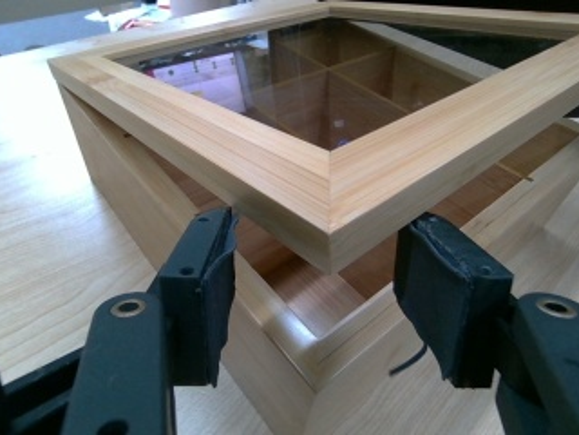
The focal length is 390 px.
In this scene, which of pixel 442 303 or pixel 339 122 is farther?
pixel 339 122

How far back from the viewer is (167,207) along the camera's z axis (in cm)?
16.0

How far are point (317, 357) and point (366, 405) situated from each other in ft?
0.27

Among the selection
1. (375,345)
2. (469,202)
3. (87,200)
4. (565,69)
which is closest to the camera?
(375,345)

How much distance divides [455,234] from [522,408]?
35 millimetres

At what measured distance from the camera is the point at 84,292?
21.3cm

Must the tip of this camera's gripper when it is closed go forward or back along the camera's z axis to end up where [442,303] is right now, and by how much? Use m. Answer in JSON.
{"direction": "back", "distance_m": 0.036}

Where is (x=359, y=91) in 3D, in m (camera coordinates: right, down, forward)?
(0.044, -0.079, 0.248)

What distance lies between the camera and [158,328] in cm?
6.1

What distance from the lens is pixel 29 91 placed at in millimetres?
361

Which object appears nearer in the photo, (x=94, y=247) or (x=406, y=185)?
(x=406, y=185)

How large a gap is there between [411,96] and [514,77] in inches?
5.80

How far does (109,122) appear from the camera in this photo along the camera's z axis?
202 mm

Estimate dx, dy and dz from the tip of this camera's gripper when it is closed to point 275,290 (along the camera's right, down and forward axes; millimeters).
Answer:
(-15, 33, 101)

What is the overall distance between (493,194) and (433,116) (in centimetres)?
10.9

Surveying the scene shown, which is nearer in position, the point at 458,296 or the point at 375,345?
the point at 458,296

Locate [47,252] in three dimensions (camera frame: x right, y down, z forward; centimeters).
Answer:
(-14.4, 2.1, 23.0)

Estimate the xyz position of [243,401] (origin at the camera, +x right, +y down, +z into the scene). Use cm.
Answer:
(-2.1, 8.4, 17.9)

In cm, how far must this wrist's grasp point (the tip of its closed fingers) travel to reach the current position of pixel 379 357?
5.6

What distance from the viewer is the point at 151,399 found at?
0.05 metres

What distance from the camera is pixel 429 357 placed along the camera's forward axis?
20.1cm

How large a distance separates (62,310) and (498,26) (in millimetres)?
303

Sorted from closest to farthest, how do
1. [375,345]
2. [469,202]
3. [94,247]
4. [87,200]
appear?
[375,345] → [469,202] → [94,247] → [87,200]

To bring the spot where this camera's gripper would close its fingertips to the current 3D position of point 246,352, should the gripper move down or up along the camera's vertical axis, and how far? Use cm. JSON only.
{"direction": "down", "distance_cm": 4.3}

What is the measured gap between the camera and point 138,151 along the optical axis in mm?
186

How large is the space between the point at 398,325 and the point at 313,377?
1.41 inches

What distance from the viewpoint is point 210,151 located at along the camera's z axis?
105mm
